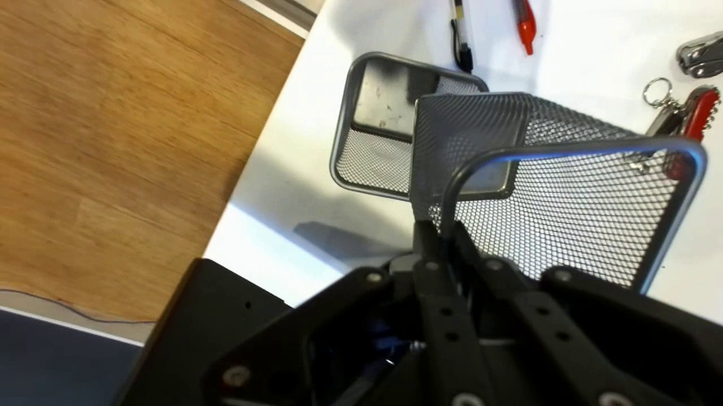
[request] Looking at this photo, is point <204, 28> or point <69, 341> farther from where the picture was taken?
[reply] It would be point <69, 341>.
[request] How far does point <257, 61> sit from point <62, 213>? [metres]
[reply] Looks like 0.77 meters.
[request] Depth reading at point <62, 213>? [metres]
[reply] 1.25 meters from the camera.
